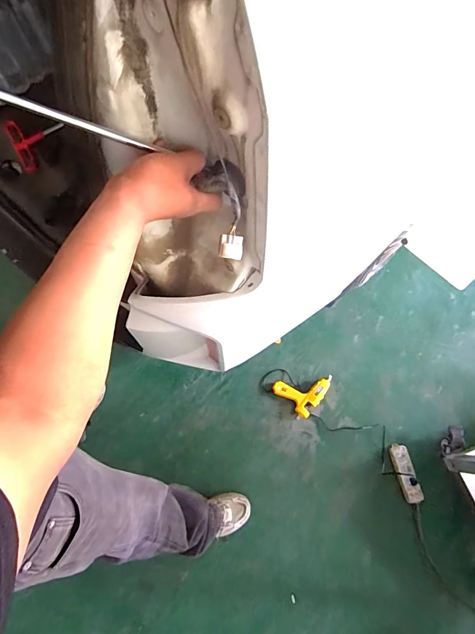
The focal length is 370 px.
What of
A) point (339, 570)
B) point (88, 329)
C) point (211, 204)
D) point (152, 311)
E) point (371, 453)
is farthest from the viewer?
point (371, 453)

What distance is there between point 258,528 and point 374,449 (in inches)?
18.81

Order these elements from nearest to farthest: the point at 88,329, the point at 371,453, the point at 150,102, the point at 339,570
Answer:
the point at 88,329, the point at 150,102, the point at 339,570, the point at 371,453

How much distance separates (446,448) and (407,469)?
0.145m

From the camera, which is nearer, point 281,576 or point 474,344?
point 281,576

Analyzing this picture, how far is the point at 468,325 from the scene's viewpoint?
1435mm

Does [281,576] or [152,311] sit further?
[281,576]

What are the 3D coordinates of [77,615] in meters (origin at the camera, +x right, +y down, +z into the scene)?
(-0.474, 0.881, 1.084)

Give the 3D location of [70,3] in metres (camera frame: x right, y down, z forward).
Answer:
(-0.154, -0.288, 0.338)

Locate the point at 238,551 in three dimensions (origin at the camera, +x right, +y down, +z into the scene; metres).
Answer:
(0.002, 0.767, 1.202)

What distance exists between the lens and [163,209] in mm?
417

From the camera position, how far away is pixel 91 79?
381 mm

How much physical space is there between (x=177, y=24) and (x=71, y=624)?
1.434 meters

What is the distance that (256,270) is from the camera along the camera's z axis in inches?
22.23

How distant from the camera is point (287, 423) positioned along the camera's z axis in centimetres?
132.0

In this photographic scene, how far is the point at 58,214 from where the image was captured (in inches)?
38.20

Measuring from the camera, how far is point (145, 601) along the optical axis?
3.733 ft

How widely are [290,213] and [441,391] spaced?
938mm

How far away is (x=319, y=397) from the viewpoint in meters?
1.307

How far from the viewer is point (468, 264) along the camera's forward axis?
872 mm

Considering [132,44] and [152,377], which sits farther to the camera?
[152,377]

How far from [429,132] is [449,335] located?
883 mm

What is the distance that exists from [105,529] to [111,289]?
42.9 cm
